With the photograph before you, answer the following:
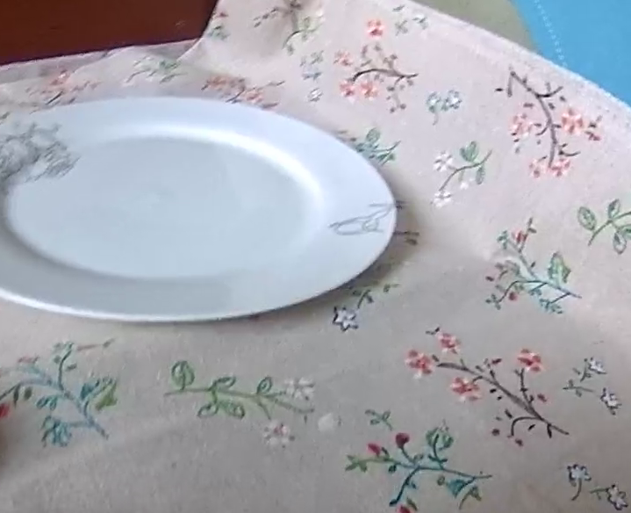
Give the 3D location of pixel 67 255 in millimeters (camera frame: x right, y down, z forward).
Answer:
(-94, -2, 239)

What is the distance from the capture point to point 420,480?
0.179 m

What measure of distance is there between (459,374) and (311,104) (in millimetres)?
236

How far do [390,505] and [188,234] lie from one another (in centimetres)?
14.3

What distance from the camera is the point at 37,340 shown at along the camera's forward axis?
0.666 feet

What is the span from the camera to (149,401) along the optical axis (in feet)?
0.611

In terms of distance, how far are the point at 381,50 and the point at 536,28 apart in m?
0.102

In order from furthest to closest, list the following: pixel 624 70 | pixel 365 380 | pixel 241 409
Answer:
pixel 624 70 → pixel 365 380 → pixel 241 409

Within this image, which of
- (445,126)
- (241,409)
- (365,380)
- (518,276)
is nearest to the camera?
(241,409)

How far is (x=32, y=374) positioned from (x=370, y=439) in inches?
4.13

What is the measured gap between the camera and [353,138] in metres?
0.373

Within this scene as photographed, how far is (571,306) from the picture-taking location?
270 millimetres

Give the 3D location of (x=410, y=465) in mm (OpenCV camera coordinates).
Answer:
(29, 59, 183)

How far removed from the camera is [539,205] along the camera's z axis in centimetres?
27.6

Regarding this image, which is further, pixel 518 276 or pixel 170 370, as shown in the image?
pixel 518 276

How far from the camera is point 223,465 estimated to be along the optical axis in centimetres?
17.2

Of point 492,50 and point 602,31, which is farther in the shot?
point 492,50

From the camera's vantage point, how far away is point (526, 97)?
285mm

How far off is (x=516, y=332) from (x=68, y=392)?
16.9 cm

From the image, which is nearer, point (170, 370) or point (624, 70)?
point (170, 370)

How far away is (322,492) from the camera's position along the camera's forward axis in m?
0.170

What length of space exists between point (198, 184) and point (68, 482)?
17.4 cm

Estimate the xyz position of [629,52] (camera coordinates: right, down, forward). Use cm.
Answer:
(13.3, -8.8, 24.1)
